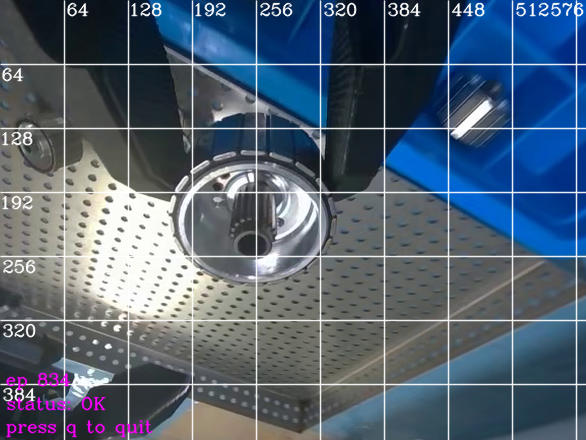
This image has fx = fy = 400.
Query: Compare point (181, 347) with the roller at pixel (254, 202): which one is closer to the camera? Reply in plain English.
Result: Of point (181, 347) and the roller at pixel (254, 202), the shallower in depth is the roller at pixel (254, 202).
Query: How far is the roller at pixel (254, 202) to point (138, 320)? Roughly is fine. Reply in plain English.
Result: The direct distance between the roller at pixel (254, 202) and point (138, 320) works out to 40 cm.
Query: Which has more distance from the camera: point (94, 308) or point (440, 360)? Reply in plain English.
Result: Out of point (440, 360) and point (94, 308), the one further from the camera is point (94, 308).
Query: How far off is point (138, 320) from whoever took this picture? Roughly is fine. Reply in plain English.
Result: Point (138, 320) is at a depth of 43 cm.
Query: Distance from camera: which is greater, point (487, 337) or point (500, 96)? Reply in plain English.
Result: Of the pair point (487, 337) and point (500, 96), the one farther out is point (487, 337).
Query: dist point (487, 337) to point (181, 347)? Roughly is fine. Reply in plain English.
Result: A string stretched from point (487, 337) to point (181, 347) would measure 33 cm.
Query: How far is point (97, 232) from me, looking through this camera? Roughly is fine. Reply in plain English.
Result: The z-distance from the camera to point (97, 232) is 34 cm.
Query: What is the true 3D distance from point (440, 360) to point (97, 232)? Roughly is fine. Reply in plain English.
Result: Measured point to point, point (440, 360) and point (97, 232) are 32 cm apart.
